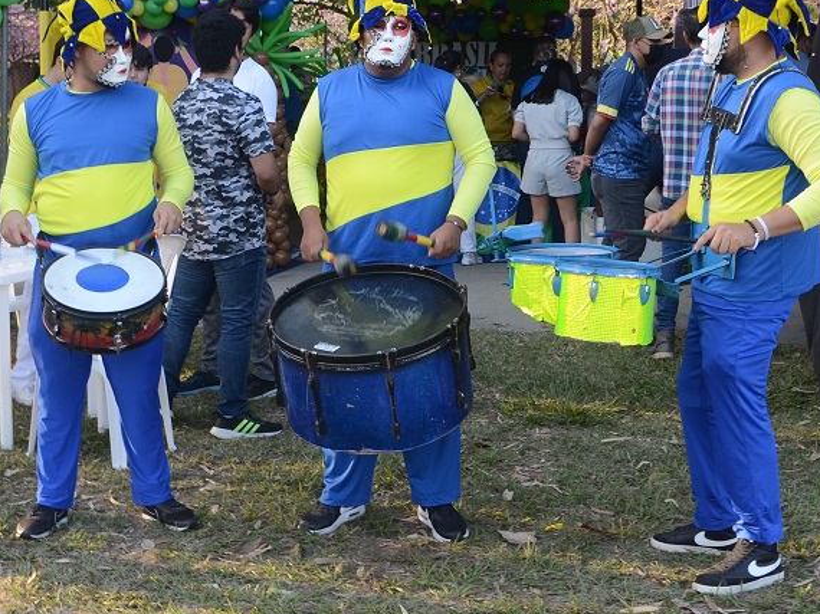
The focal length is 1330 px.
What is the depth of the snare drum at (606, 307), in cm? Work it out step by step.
Edge pixels: (557, 301), (656, 301)
Real size ≈ 29.1 cm
Size in pixels = 656 − 557 = 99 px
Distance from the camera = focal length × real size ÷ size in pixels = 1330 × 29.1 ÷ 99 = 390.9 cm
